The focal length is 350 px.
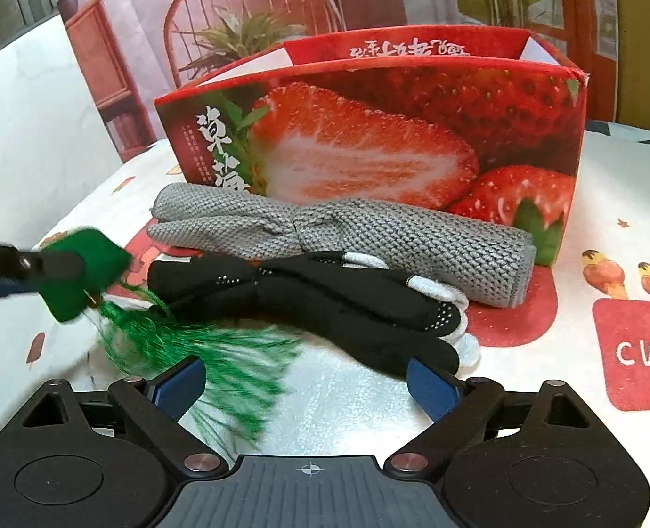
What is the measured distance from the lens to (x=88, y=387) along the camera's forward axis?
198 mm

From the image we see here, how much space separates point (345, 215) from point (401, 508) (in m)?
0.19

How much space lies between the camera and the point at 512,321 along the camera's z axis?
181 mm

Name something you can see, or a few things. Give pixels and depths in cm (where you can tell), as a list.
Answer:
- white cloth (629,211)
- grey knitted glove (370,239): 20.2 cm
- open red strawberry box (370,145): 20.2 cm
- sachet (106,255): 19.4 cm

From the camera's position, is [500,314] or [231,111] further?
[231,111]

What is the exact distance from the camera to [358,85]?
0.18 metres

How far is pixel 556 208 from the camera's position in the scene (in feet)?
0.57

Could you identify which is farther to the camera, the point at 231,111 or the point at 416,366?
the point at 231,111

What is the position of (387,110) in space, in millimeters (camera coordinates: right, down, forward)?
(36, -85, 181)

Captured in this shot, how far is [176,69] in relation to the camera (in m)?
0.67

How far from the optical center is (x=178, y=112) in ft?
0.80

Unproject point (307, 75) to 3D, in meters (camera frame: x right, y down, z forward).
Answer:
(-0.009, -0.111, 0.185)

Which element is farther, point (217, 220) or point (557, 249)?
point (217, 220)

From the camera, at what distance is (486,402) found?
3.02 inches

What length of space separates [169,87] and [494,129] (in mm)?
791

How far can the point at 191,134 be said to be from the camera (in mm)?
256

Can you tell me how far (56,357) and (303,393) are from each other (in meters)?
0.22

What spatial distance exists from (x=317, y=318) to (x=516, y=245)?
0.12 metres
